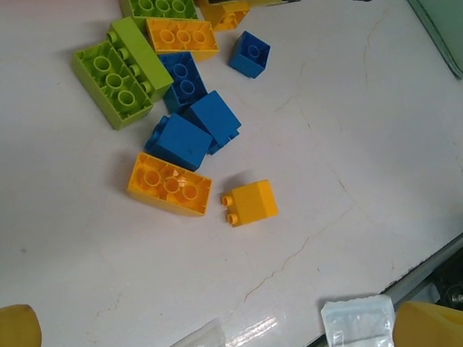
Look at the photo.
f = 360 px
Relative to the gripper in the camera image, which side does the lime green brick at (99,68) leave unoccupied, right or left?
Right.
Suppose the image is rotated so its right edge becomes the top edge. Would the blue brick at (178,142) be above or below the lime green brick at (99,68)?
Above.
